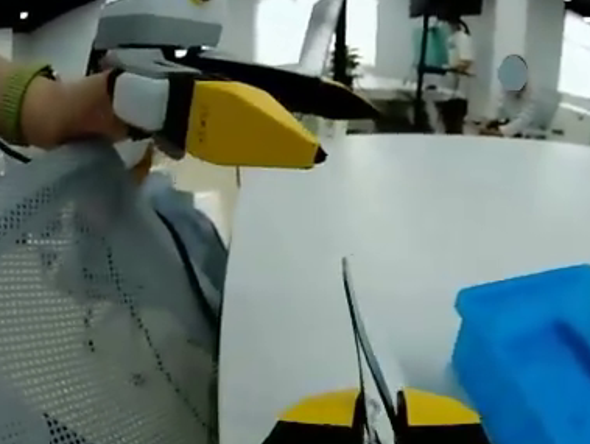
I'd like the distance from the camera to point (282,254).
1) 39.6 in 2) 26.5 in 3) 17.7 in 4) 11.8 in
4)
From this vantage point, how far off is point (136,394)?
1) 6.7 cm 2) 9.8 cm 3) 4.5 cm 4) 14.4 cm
4)
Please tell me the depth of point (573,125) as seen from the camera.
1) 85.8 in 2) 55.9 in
1)
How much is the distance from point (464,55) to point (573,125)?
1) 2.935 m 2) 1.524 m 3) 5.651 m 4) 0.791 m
2)
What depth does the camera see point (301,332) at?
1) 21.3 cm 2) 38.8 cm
1)
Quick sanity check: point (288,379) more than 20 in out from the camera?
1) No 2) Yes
1)
